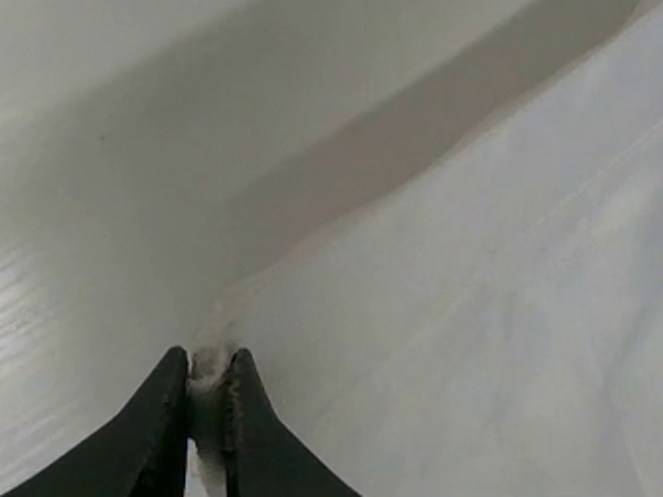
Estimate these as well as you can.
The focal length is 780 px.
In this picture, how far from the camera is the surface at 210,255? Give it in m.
0.235 m
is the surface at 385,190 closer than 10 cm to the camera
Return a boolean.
false
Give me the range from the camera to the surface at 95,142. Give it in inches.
8.7 in
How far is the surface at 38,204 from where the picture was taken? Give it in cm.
21.8 cm
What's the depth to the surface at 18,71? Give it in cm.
21.3 cm
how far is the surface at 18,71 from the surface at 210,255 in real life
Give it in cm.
7.7 cm
